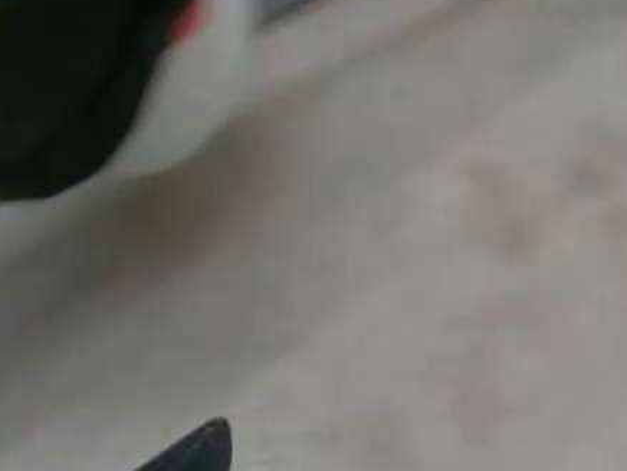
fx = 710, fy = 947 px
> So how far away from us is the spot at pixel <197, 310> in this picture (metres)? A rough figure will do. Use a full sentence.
In camera coordinates, the spot at pixel <197, 310> has a depth of 0.65 m.
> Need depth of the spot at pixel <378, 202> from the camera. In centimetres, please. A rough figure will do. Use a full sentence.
The estimated depth of the spot at pixel <378, 202> from the camera is 71 cm.
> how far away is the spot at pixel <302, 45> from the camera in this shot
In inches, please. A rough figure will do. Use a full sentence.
Measured from the camera, the spot at pixel <302, 45> is 36 in away.
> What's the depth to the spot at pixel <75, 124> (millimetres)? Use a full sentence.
The spot at pixel <75, 124> lies at roughly 480 mm from the camera.
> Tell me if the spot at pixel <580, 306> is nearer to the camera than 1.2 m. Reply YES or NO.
YES.
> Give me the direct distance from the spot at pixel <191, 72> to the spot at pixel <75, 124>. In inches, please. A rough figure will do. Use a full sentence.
The distance of the spot at pixel <191, 72> from the spot at pixel <75, 124> is about 4 in.
